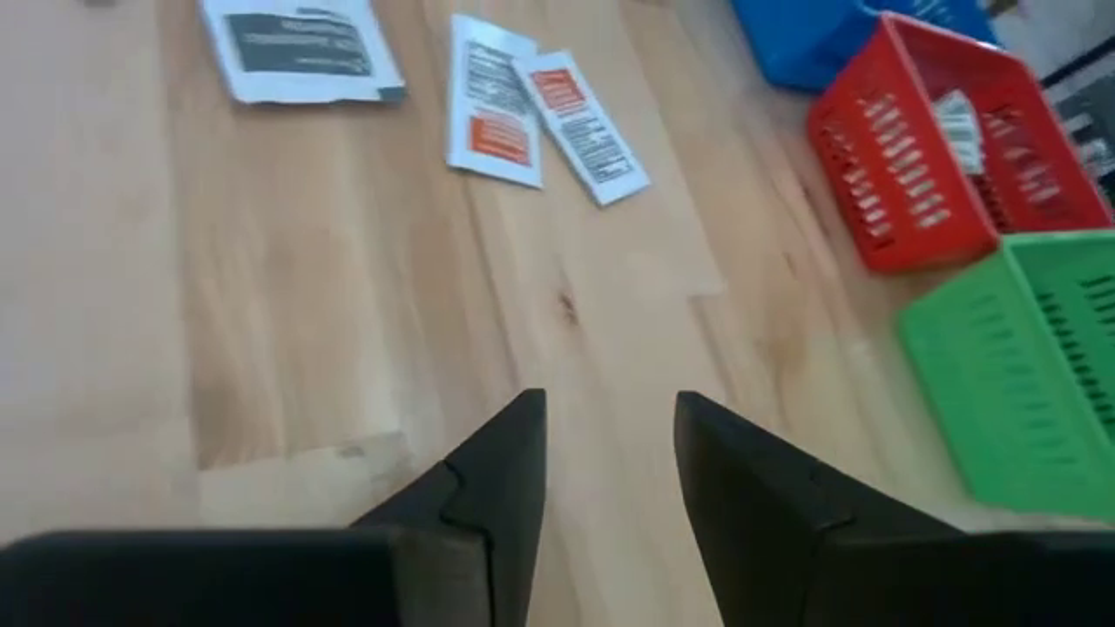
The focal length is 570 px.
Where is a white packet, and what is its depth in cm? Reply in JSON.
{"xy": [304, 53], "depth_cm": 16.5}
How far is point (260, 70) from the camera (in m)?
0.16
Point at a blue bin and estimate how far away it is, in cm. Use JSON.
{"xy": [807, 33], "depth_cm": 26.5}
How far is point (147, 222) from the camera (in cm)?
13.1
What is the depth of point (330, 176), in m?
0.16
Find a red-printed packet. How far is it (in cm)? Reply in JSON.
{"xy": [493, 148], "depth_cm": 18.8}
